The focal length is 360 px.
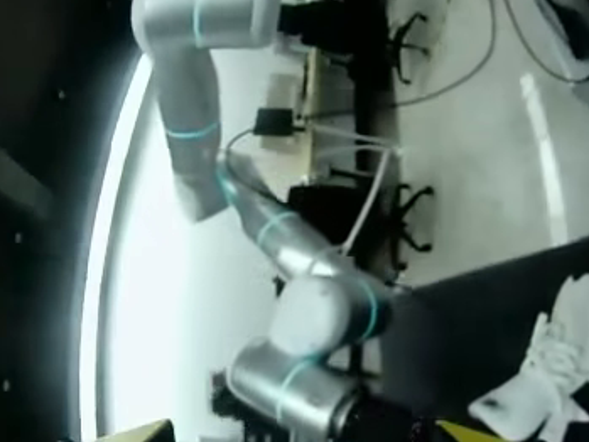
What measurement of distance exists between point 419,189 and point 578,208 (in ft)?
4.64

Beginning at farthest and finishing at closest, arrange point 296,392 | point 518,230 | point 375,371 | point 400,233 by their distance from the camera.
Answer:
point 375,371 → point 400,233 → point 518,230 → point 296,392

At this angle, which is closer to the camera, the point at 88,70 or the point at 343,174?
the point at 343,174

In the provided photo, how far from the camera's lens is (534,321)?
15.12 inches

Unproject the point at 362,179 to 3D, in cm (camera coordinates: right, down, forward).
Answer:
(50.9, -32.5, 268.8)

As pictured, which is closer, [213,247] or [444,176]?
[444,176]

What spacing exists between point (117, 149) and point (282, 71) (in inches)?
80.26

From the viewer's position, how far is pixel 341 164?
3700 mm

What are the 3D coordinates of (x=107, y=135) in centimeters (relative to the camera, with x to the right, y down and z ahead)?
(-167.2, -84.3, 286.5)

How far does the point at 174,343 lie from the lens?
9.605 feet

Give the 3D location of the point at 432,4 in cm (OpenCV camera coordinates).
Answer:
(104.2, -179.4, 231.3)

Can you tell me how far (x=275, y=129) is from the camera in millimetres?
3195

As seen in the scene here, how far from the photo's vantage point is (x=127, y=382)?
2.78 m

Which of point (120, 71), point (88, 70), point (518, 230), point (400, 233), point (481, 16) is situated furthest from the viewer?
point (120, 71)

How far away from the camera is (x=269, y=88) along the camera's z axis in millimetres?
3798

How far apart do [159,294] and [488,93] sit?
2992mm

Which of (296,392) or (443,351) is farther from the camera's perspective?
(443,351)

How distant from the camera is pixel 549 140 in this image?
3.914 feet

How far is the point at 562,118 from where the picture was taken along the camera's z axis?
1107 millimetres

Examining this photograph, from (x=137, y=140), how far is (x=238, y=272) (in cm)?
180.7

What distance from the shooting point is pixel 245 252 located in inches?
127.33

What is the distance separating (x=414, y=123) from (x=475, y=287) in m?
2.33

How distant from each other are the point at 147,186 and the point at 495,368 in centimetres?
344.4
